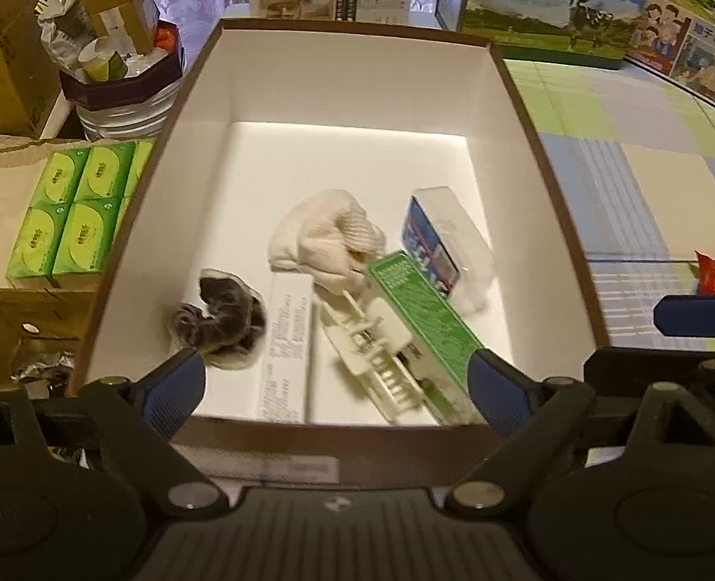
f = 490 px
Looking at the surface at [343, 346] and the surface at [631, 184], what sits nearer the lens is the surface at [343, 346].
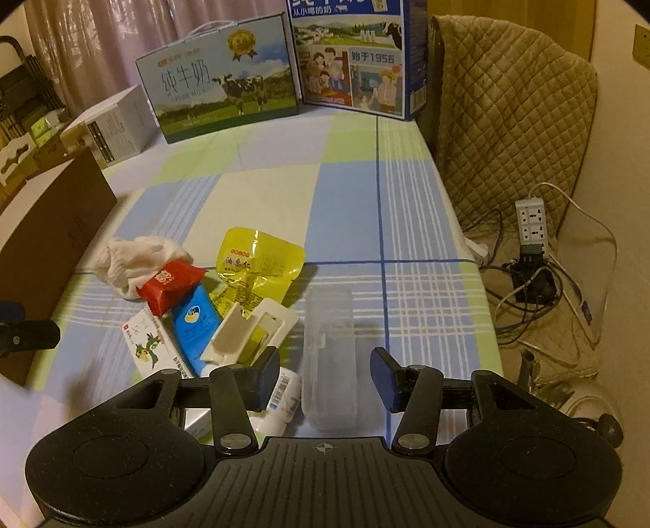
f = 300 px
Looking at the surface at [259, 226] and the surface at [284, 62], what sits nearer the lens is the surface at [259, 226].
